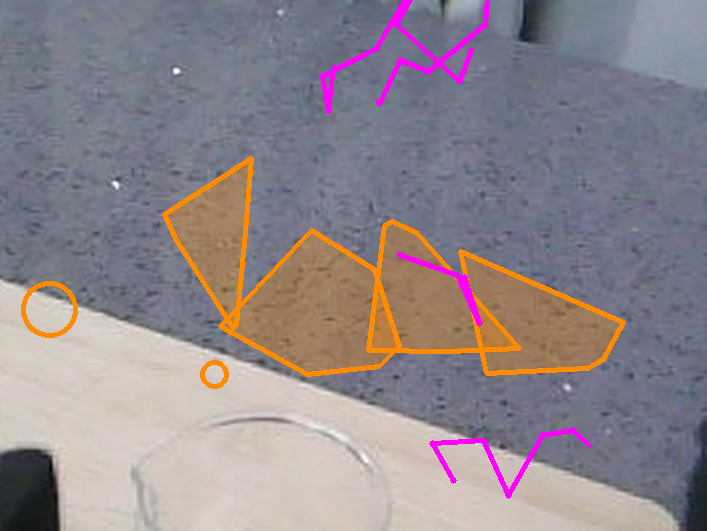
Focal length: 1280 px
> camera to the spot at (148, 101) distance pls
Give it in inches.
21.4 inches
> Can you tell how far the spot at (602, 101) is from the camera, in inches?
23.5 inches
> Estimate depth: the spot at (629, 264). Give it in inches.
19.1 inches
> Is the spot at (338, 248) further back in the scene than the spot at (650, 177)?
no
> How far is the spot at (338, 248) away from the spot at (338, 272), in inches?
0.6 inches
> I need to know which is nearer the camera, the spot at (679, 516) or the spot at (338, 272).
the spot at (679, 516)
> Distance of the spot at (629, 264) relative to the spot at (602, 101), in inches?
5.4 inches
